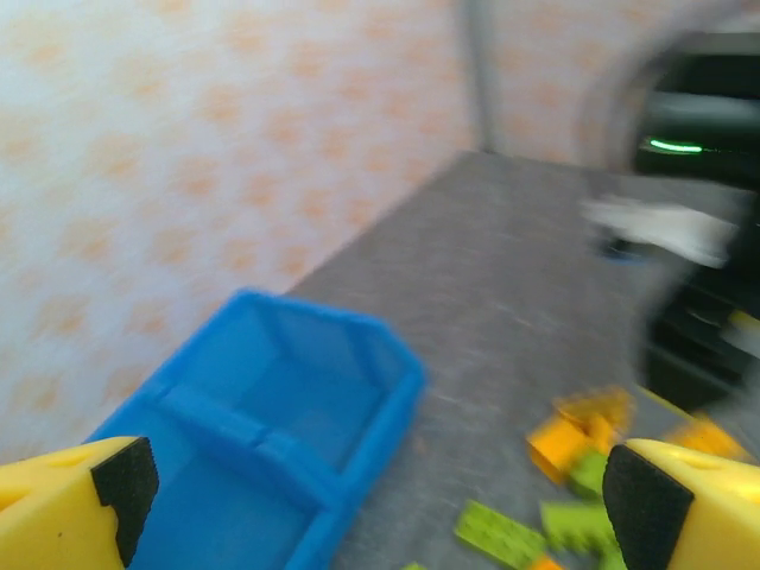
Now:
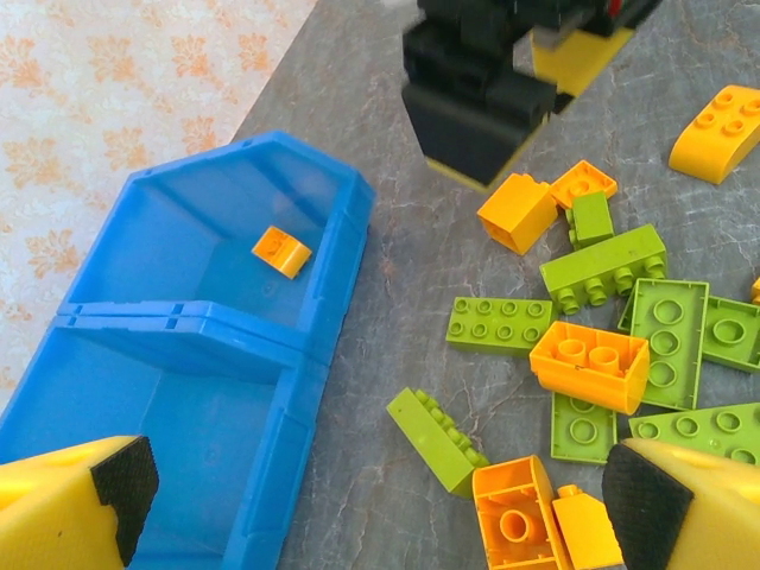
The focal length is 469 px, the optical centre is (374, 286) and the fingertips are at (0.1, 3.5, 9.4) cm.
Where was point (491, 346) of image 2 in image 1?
[488, 553]
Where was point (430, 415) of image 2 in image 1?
out of view
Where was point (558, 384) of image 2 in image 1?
out of view
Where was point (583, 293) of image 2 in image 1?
[569, 540]
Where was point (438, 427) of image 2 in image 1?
out of view
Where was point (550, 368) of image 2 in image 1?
out of view
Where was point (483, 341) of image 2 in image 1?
[484, 547]
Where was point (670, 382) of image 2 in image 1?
out of view
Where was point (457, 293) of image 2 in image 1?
[470, 495]
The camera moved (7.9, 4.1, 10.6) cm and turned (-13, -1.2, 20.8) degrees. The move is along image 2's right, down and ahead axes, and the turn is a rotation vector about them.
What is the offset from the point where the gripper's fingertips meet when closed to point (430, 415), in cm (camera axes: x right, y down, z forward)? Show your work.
In image 1: out of view, so can't triangulate
Depth by eye ~ 27.1 cm
Right of the camera = (x - centre x) * depth / focal length = (430 - 374) * 27.1 / 469 = 3.2 cm
Down from the camera = (y - centre y) * depth / focal length = (415 - 286) * 27.1 / 469 = 7.5 cm
Offset = (right, down, depth) - fingertips = (3.2, 7.5, 27.1) - (0.1, 3.5, 9.4) = (3.1, 4.0, 17.7) cm
Between the fingers? no
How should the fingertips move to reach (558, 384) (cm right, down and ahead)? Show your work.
In image 1: out of view, so can't triangulate
Depth by eye ~ 23.5 cm
Right of the camera = (x - centre x) * depth / focal length = (558 - 374) * 23.5 / 469 = 9.2 cm
Down from the camera = (y - centre y) * depth / focal length = (384 - 286) * 23.5 / 469 = 4.9 cm
Offset = (right, down, depth) - fingertips = (9.2, 4.9, 23.5) - (0.1, 3.5, 9.4) = (9.1, 1.4, 14.1) cm
Between the fingers? no
